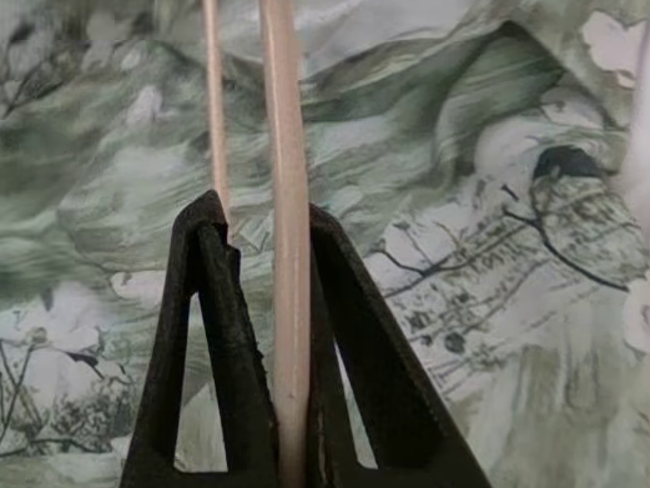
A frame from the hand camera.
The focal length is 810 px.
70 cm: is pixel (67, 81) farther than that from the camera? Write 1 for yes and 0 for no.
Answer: 0
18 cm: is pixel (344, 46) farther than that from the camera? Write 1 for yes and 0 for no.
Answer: 1
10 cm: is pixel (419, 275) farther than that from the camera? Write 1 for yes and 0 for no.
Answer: 1
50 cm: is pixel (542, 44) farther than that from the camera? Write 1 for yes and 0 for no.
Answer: 0
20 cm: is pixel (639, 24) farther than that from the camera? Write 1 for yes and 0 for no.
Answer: 1
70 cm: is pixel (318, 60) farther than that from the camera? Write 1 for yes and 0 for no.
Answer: 0
